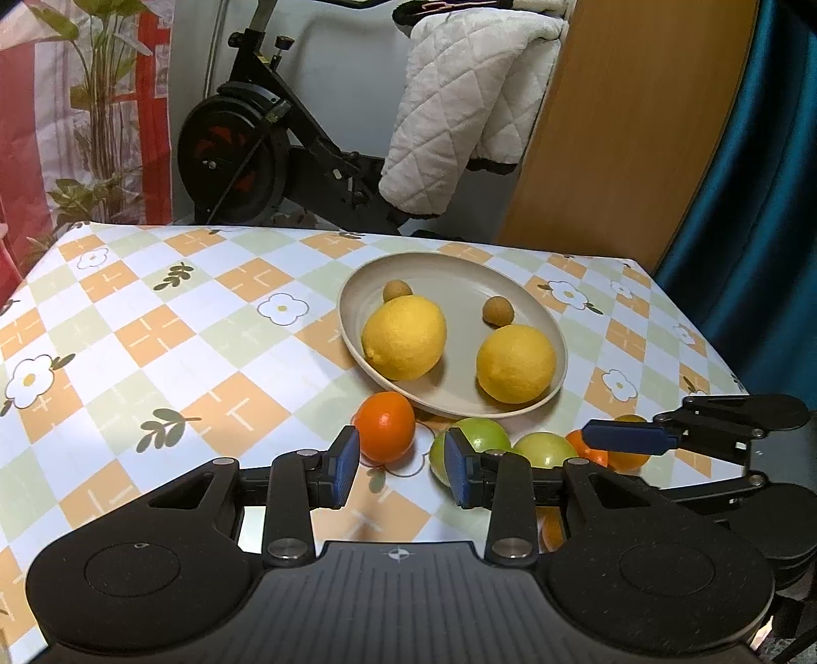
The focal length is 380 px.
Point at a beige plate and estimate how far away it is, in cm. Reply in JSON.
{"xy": [510, 286], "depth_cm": 36.7}
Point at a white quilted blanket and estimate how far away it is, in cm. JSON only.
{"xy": [459, 102], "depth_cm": 62.2}
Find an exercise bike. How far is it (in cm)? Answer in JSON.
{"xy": [245, 138], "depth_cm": 94.9}
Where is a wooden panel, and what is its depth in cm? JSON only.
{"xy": [623, 128], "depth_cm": 46.9}
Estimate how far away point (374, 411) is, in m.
0.22
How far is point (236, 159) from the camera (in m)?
1.00
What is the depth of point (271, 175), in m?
1.03
